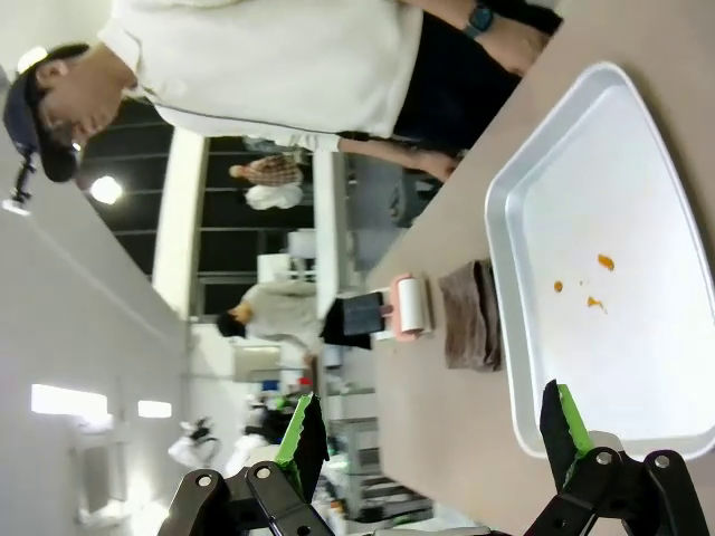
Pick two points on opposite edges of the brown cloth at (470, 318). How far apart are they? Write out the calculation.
Physical size ≈ 16.1 cm
Opposite edges: (465, 264), (475, 370)
Size in pixels = sqrt((475 - 465)^2 + (370 - 264)^2) = 106 px
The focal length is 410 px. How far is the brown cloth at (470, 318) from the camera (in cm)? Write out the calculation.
Depth = focal length * physical size / size in pixels = 410 * 16.1 / 106 = 62.3 cm
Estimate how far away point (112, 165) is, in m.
6.238
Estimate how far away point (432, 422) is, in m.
0.766
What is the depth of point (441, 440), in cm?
71.6
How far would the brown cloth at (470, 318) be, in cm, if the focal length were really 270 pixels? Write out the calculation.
Depth = focal length * physical size / size in pixels = 270 * 16.1 / 106 = 41.0 cm
